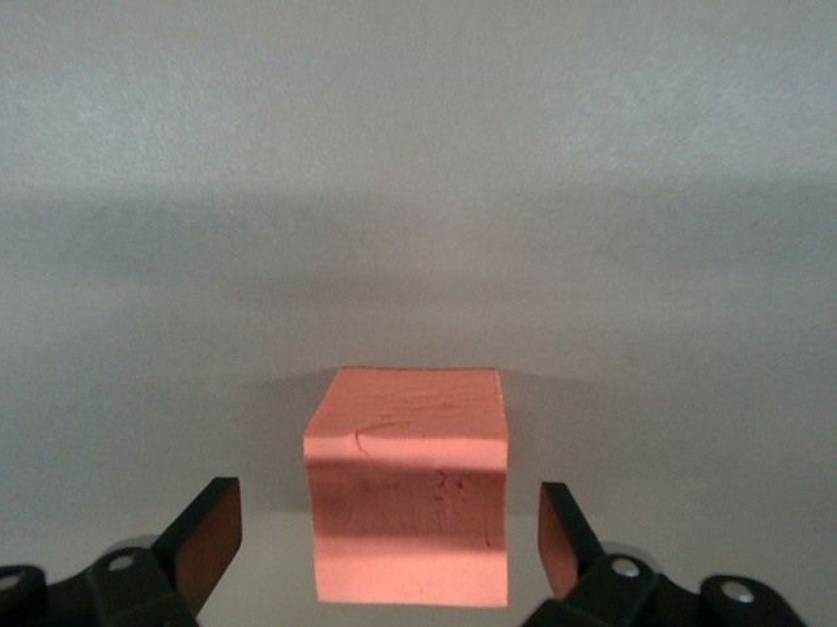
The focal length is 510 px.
The real width of the orange block is roughly 5.7 cm.
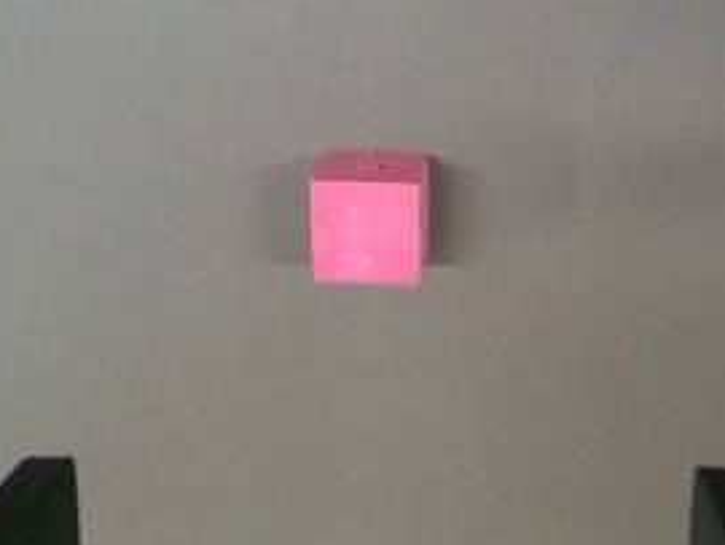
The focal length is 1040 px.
The real width of the red cube is roughly 6.6 cm.
